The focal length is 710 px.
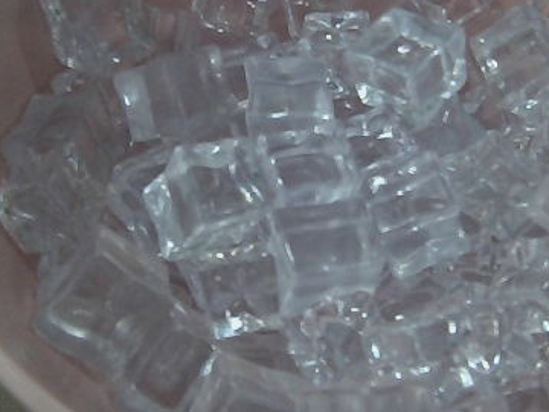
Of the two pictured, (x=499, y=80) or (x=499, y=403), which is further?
(x=499, y=80)

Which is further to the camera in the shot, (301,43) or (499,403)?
(301,43)

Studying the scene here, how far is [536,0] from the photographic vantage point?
0.725 feet

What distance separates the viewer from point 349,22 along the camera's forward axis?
211 millimetres

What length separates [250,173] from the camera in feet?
0.592

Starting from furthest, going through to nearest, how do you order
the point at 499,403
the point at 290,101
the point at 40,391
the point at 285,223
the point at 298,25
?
the point at 298,25 > the point at 290,101 > the point at 285,223 > the point at 499,403 > the point at 40,391

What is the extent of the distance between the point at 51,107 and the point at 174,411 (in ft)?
0.286

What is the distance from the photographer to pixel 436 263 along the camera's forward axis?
175 mm

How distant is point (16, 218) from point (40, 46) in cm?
5.3

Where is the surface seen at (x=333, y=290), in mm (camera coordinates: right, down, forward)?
(14, 20, 171)

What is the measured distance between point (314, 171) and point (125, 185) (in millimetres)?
48

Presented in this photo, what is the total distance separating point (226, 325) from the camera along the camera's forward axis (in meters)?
0.169

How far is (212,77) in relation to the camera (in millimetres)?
203

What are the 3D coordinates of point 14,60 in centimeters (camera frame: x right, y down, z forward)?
(-6.7, -3.8, 18.7)

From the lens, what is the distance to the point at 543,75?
8.04 inches

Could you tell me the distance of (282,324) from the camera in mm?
169

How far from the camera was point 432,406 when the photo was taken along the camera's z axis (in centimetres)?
15.2

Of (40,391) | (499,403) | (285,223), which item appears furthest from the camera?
(285,223)

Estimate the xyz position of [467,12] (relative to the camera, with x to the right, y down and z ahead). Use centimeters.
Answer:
(6.4, -6.4, 23.3)

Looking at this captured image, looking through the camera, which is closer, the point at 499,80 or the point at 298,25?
the point at 499,80

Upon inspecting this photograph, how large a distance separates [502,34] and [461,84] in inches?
1.07

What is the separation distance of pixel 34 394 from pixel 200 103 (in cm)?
10.2

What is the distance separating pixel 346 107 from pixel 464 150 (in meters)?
0.036
